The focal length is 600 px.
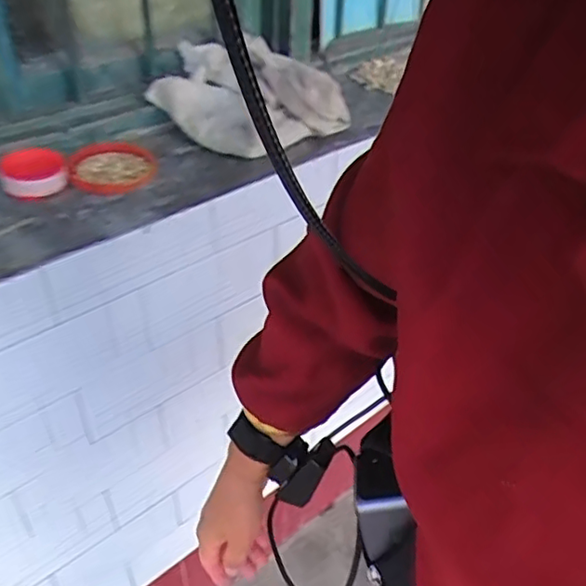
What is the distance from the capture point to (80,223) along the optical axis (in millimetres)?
629

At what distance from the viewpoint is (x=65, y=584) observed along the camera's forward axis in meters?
0.861

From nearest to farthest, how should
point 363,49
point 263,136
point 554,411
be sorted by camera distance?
point 263,136
point 554,411
point 363,49

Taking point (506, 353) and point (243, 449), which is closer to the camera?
point (506, 353)

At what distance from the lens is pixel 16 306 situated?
0.579 metres

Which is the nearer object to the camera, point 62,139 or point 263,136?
point 263,136

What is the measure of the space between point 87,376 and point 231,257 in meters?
0.221

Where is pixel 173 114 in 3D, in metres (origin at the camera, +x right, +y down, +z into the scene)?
(-0.151, -0.226, 0.765)

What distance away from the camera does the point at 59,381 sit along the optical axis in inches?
26.29

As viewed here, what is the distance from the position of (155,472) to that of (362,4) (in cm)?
82.3

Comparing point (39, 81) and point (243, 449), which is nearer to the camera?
point (243, 449)

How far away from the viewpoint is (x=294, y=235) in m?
0.806

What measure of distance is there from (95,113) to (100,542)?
1.945 ft

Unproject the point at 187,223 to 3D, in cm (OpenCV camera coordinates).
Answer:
(-11.8, -7.8, 67.7)

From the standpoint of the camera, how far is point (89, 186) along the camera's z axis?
2.226 feet

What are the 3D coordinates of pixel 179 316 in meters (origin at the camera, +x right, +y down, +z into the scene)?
(-0.140, 0.029, 0.750)

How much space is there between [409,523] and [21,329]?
416 millimetres

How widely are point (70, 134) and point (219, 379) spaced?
38.0 cm

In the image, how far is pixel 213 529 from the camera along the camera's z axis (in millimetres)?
573

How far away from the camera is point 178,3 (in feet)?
2.701

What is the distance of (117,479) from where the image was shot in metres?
0.824

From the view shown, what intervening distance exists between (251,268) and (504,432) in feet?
1.948

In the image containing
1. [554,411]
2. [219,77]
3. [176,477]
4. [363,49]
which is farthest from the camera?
[363,49]
